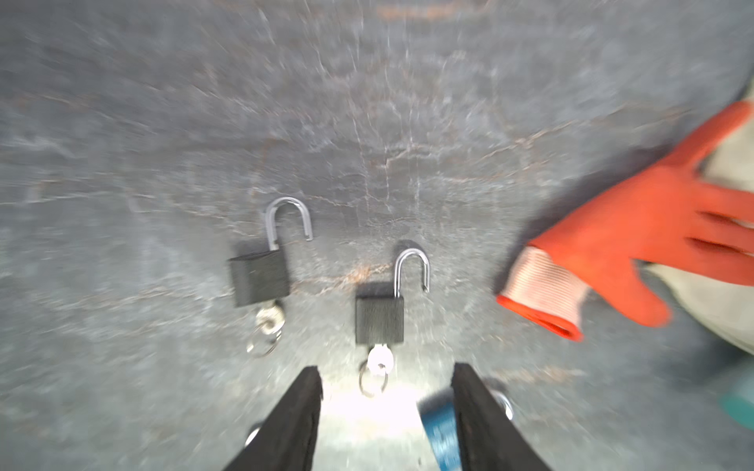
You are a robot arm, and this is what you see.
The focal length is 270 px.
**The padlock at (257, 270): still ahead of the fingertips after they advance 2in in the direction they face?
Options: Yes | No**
Yes

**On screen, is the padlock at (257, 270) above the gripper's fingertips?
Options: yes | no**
yes

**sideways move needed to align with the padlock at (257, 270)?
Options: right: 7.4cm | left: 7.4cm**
left: 7.4cm

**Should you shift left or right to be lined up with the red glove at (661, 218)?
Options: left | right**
right

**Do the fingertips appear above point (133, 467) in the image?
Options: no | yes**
yes

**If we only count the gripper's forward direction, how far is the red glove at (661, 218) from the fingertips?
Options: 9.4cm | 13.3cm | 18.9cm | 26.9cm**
9.4cm

